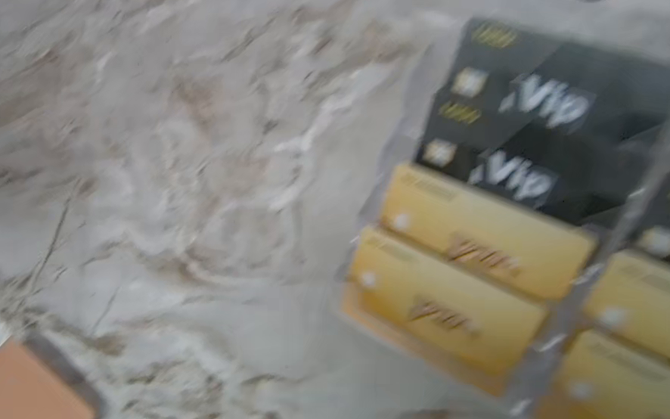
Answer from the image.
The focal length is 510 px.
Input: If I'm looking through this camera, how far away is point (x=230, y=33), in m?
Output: 0.42
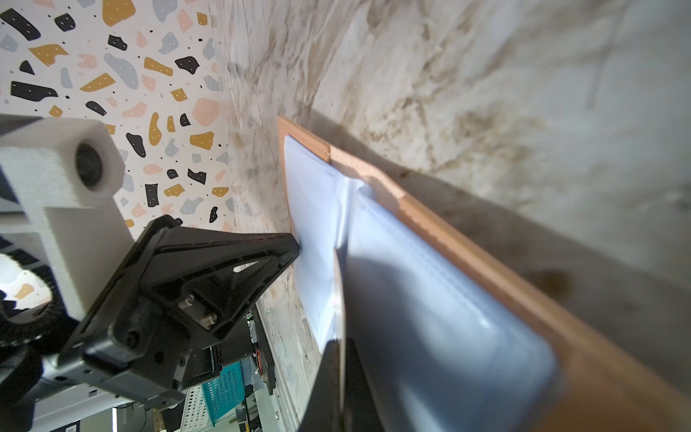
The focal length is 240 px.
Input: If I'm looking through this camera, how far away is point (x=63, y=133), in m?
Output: 0.10
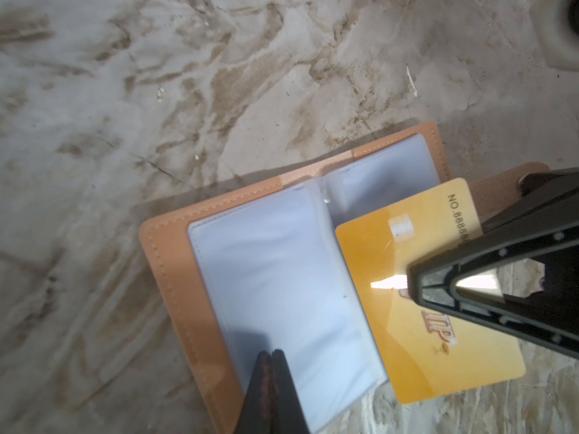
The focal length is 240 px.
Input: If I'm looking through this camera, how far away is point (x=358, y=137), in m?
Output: 0.14
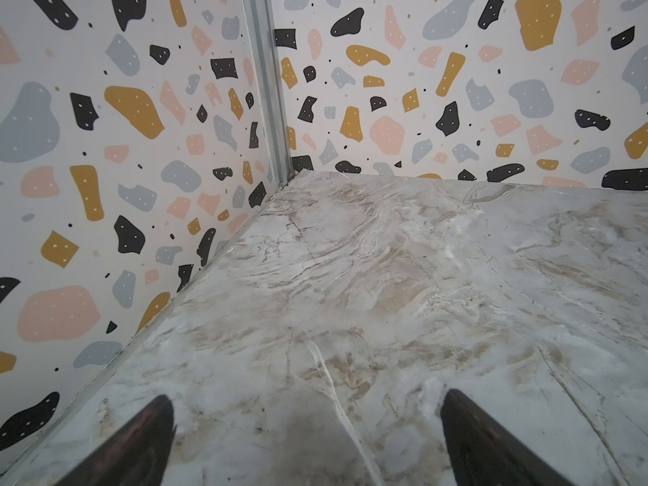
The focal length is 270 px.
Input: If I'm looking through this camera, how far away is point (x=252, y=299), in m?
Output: 0.28
